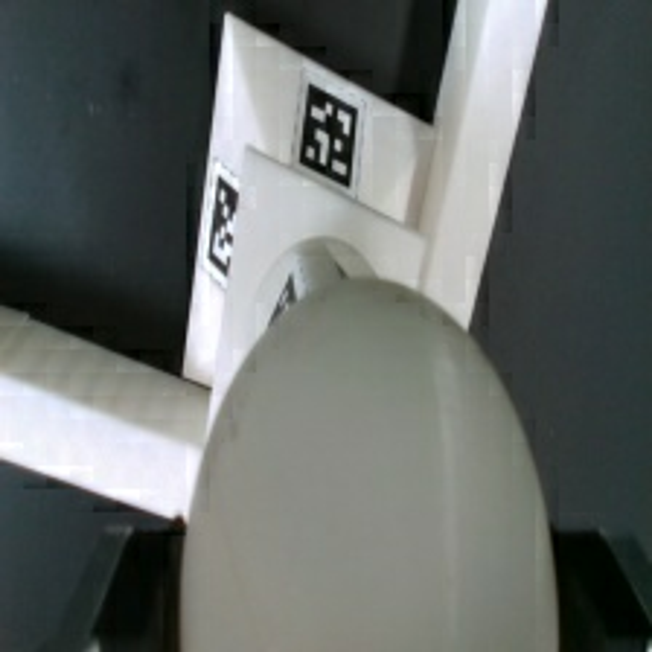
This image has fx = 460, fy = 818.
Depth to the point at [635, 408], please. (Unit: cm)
23.2

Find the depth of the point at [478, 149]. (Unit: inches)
6.5

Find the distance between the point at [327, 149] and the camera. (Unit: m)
0.168

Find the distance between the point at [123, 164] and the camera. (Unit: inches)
7.2

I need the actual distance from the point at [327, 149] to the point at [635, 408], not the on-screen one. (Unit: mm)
178

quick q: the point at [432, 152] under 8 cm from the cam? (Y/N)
N

